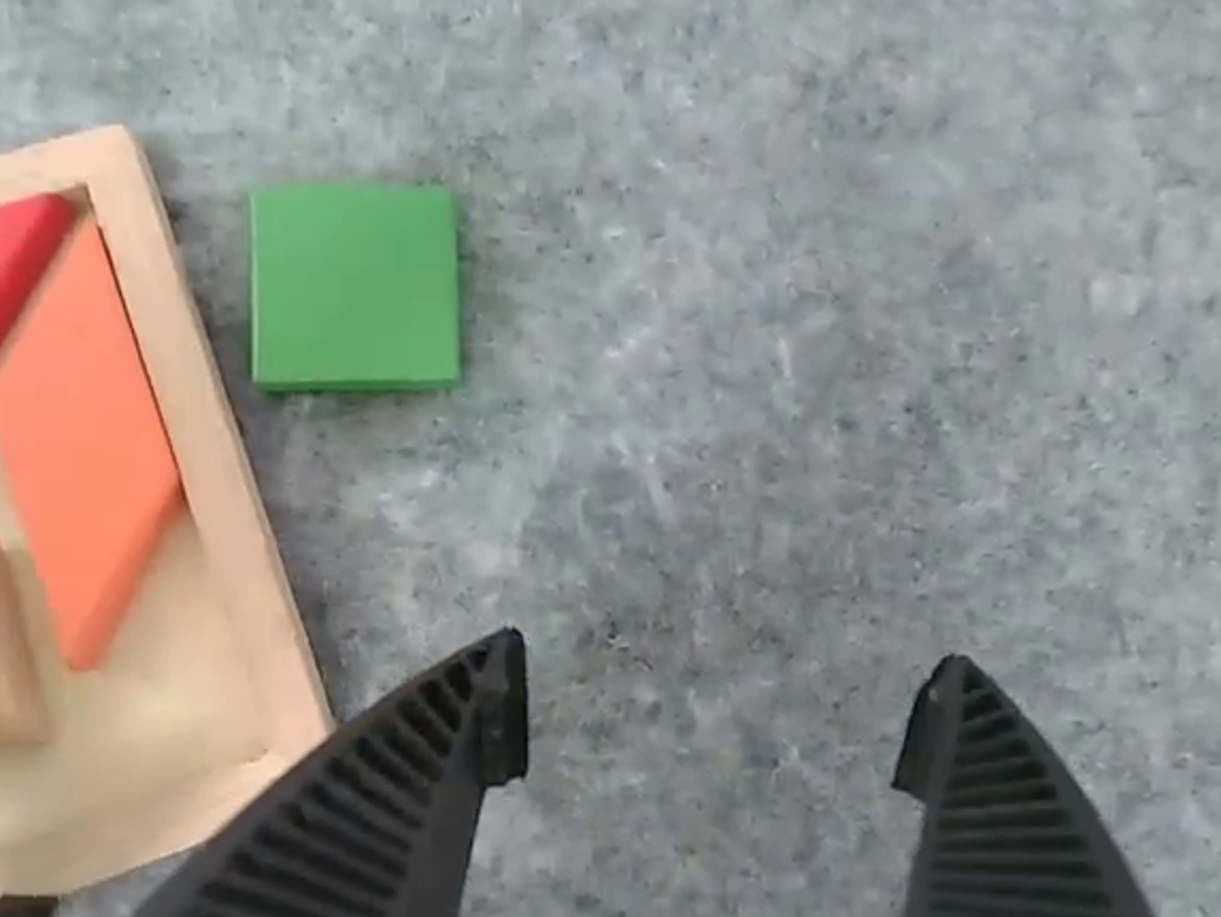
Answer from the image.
Not the length, the width: how wide is the green square?
[A] 36mm
[B] 8mm
[C] 17mm
[D] 4mm
A
How far away from the viewer does the green square sit?
[A] 169mm
[B] 293mm
[C] 507mm
A
Could you work out the distance between the green square at [352, 286] and the square wooden tray at [228, 479]?
[A] 10mm
[B] 40mm
[C] 5mm
[D] 20mm
B
